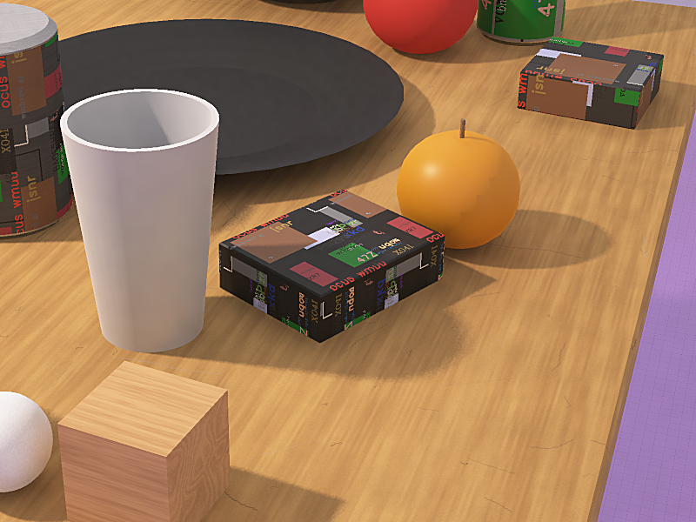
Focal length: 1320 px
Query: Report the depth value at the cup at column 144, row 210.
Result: Approximately 22.6 inches.
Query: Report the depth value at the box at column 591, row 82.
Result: Approximately 33.8 inches.
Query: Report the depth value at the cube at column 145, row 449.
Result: Approximately 18.9 inches.
